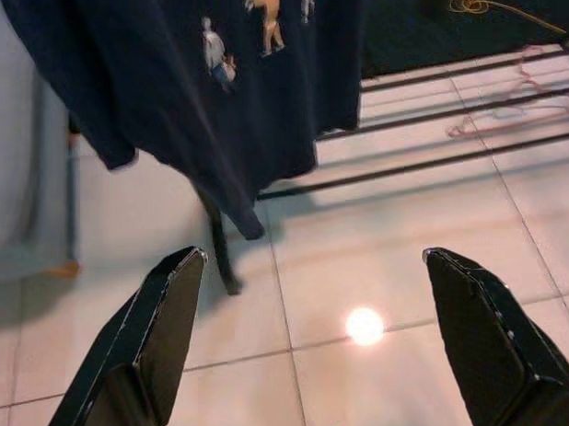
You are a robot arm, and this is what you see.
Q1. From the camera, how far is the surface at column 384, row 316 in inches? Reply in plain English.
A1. The photo places the surface at column 384, row 316 at a depth of 30.2 inches.

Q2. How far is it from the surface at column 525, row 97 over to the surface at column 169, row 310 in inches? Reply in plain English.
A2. The real-world distance between the surface at column 525, row 97 and the surface at column 169, row 310 is approximately 44.0 inches.

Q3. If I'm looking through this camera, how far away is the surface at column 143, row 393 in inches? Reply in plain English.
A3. The depth at the surface at column 143, row 393 is 2.8 inches.

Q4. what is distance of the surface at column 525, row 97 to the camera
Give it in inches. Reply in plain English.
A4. The depth at the surface at column 525, row 97 is 37.1 inches.

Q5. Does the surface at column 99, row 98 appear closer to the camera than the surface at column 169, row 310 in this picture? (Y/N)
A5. N

